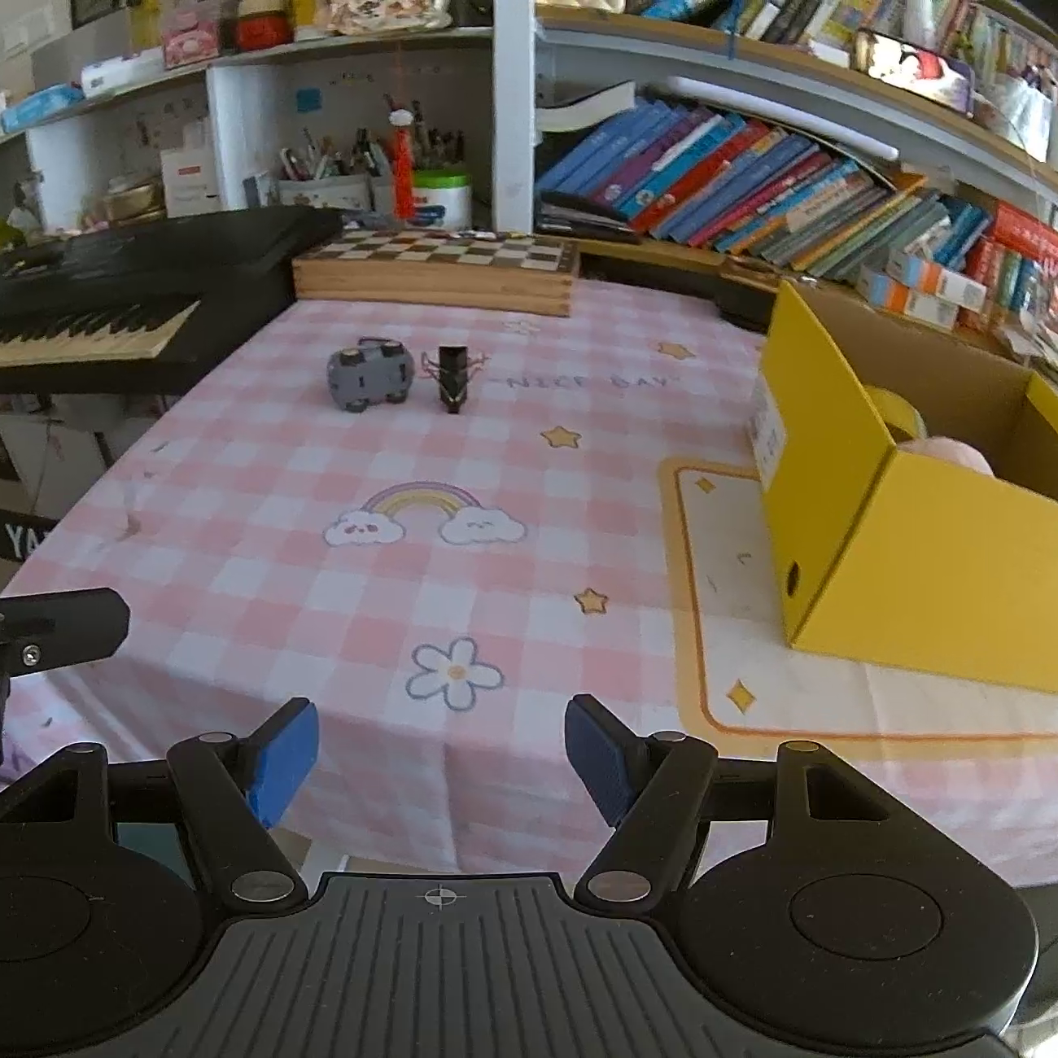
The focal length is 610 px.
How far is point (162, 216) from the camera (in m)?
0.806
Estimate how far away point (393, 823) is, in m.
0.286
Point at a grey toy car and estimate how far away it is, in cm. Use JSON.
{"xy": [375, 373], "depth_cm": 40.0}
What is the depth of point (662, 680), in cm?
25.0
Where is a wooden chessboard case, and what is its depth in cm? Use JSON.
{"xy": [515, 273], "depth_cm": 52.4}
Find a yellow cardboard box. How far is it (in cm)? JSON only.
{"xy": [904, 560], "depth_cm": 20.3}
